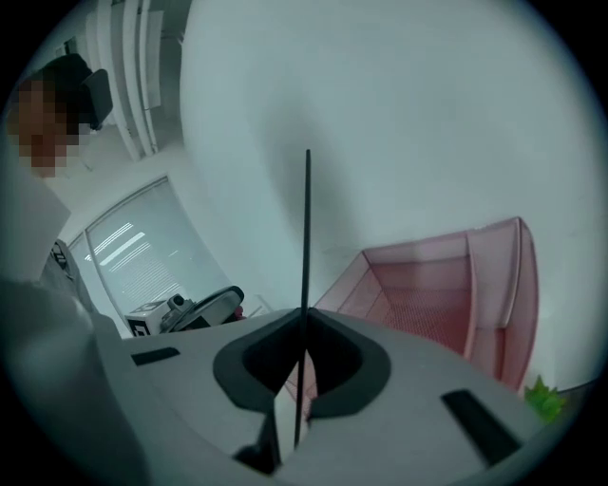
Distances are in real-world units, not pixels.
Between the spot at (380,152) and the spot at (358,280), the distance is twenty-five centimetres.
Between the spot at (340,154) and the spot at (318,164), the distance is six centimetres.
Between the spot at (424,154) and the spot at (336,152), the distance is fifteen centimetres.
The camera is separated from the spot at (336,152) by twenty-four centimetres.
